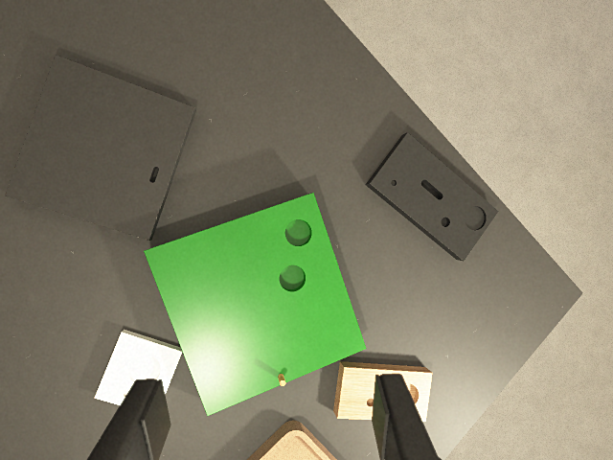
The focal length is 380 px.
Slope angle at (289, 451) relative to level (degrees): 0 degrees
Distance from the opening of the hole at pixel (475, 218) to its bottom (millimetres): 4 millimeters
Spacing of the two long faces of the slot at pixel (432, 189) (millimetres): 9 millimeters
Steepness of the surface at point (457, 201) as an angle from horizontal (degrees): 0 degrees
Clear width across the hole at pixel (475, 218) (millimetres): 30 millimeters
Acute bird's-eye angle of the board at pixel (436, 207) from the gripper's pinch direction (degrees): 38 degrees
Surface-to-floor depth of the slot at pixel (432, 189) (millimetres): 9 millimeters
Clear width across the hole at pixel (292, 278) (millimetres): 29 millimeters
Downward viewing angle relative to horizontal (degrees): 79 degrees
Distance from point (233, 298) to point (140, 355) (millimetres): 117 millimeters
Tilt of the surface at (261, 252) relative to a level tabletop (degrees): 0 degrees
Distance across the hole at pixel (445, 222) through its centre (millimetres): 12 millimeters
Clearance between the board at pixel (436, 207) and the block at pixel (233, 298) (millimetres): 69 millimeters
